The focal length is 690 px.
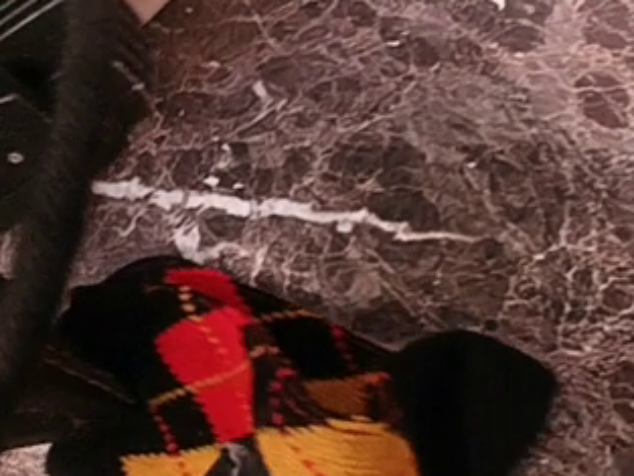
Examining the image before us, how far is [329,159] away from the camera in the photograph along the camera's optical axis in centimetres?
20.6

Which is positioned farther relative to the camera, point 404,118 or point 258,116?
point 258,116

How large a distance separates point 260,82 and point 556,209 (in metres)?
0.106

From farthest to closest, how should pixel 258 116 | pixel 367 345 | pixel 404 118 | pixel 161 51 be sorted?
pixel 161 51 → pixel 258 116 → pixel 404 118 → pixel 367 345

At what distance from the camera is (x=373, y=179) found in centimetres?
19.9

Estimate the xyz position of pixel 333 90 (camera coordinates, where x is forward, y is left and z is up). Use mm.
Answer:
(214, -5, 46)

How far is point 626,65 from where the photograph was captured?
7.12 inches

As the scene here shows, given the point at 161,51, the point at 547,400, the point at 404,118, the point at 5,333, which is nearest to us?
the point at 5,333

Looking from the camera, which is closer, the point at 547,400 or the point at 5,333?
the point at 5,333

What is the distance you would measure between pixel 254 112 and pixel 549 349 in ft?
0.391

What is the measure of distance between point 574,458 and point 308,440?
71 millimetres

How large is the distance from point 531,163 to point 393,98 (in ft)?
0.155

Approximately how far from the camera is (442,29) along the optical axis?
207 millimetres

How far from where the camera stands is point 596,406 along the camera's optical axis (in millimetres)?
156

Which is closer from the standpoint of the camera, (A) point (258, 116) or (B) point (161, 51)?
(A) point (258, 116)

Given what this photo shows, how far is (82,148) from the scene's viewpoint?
77 mm

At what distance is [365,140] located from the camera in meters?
0.204

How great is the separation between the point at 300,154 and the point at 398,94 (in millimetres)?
35

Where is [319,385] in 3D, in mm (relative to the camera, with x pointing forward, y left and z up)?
(169, 0, -36)

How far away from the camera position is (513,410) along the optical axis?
15.5 centimetres

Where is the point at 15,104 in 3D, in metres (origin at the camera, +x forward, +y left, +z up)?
(0.089, 0.042, 0.018)

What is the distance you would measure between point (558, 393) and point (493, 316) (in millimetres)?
26

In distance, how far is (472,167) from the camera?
189 millimetres
